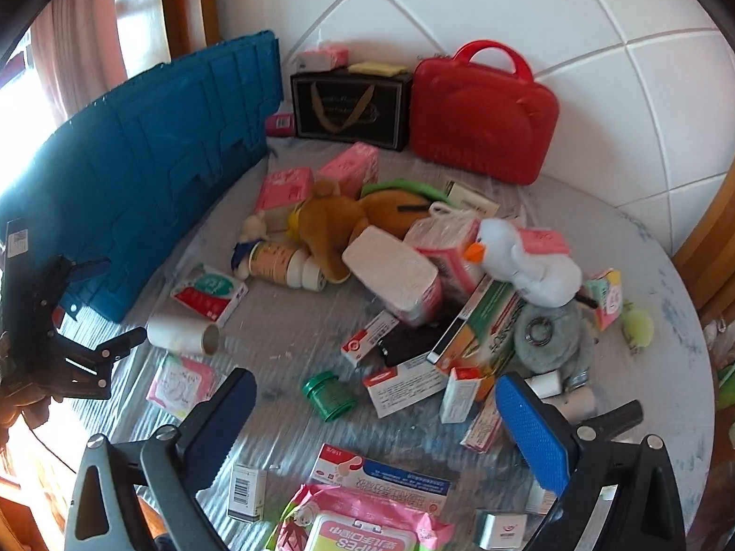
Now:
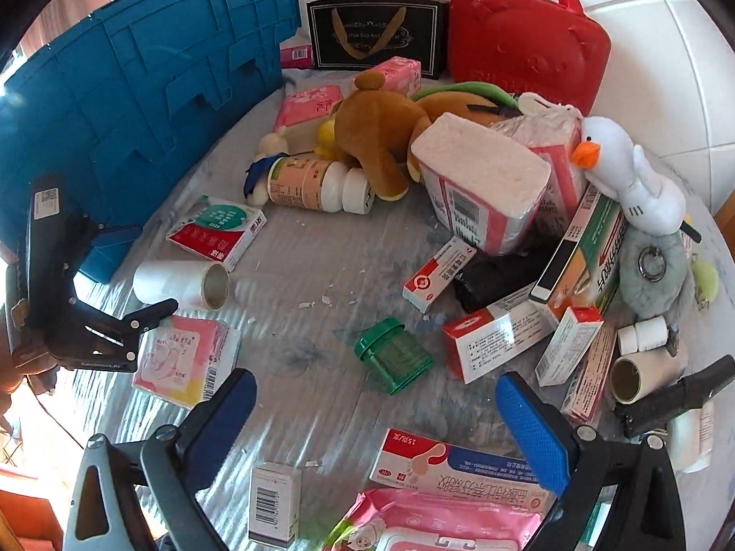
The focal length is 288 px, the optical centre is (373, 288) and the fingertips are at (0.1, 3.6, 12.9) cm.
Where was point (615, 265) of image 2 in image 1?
[511, 332]
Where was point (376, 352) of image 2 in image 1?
[317, 392]
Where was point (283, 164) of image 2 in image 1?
[260, 249]
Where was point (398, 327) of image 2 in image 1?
[332, 377]
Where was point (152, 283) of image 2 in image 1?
[164, 331]
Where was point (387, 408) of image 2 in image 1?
[326, 430]
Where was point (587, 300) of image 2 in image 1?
[478, 361]
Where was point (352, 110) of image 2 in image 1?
[308, 216]
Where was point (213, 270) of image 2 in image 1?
[210, 328]
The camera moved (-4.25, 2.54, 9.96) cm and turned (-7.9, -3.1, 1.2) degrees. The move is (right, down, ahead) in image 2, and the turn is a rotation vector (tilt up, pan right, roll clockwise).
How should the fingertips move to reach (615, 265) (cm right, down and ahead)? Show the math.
Match in image 1: (511, 332)
Lens distortion: too large to triangulate
Depth ≈ 18.5 cm
Right of the camera ≈ 21.1 cm
Down from the camera ≈ -2.0 cm
Offset = (right, down, depth) − fingertips = (21.1, -2.0, 18.5) − (0.1, 3.6, 12.9) = (21.0, -5.6, 5.6) cm
Between the fingers? no
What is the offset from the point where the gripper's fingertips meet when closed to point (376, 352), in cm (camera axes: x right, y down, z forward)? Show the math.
Match in image 1: (317, 392)
Lens distortion: too large to triangulate
Depth ≈ 18.8 cm
Right of the camera = (x − centre x) × depth / focal length = (376 − 373) × 18.8 / 288 = 0.2 cm
Down from the camera = (y − centre y) × depth / focal length = (352 − 288) × 18.8 / 288 = 4.2 cm
Offset = (right, down, depth) − fingertips = (0.2, 4.2, 18.8) − (0.1, 3.6, 12.9) = (0.1, 0.6, 5.9) cm
Between the fingers? no
